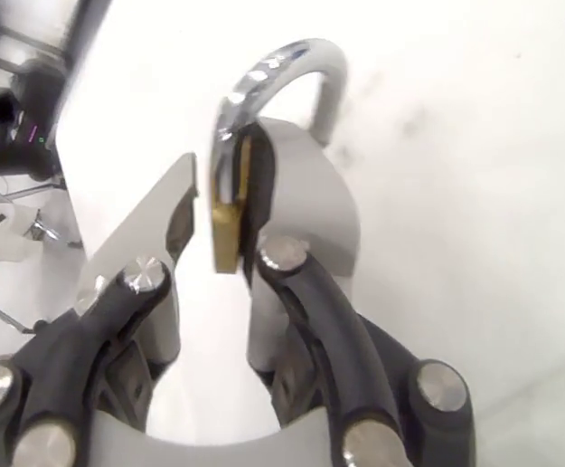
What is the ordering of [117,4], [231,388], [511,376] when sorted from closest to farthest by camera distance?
[511,376], [231,388], [117,4]

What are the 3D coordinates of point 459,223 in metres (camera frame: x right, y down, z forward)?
(0.050, -0.004, 0.132)

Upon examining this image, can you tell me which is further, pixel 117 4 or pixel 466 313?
pixel 117 4

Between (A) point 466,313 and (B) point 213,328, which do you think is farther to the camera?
(B) point 213,328

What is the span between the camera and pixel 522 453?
4.55 inches

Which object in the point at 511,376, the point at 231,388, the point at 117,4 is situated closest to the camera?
the point at 511,376

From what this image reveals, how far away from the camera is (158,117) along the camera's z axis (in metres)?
0.273

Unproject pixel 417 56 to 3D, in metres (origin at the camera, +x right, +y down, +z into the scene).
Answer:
(0.047, -0.061, 0.148)

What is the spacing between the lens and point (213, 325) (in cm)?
20.0

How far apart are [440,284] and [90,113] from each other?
0.334 metres

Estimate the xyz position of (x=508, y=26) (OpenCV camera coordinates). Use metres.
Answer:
(0.068, -0.061, 0.128)

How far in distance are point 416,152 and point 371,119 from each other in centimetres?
2.3

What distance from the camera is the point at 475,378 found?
12.5 cm

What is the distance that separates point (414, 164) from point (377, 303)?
0.046 meters

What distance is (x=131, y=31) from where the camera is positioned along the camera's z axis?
1.094ft

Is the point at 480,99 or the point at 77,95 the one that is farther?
the point at 77,95

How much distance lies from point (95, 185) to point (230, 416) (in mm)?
213

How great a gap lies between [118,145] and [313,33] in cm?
18.4

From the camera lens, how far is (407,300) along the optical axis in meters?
0.140

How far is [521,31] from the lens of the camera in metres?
0.125

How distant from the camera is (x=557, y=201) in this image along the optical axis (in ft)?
0.380

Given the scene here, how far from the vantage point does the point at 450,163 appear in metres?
0.136

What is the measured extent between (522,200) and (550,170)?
1.0cm
